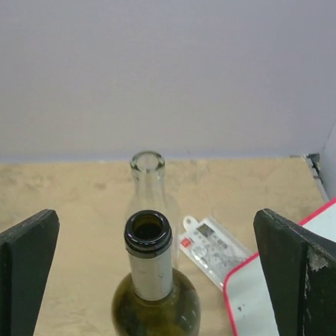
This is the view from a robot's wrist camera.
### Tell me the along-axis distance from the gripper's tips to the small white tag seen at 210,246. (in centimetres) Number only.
16.4

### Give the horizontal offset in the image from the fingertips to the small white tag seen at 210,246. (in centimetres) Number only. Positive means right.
8.1

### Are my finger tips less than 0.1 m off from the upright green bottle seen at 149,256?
Yep

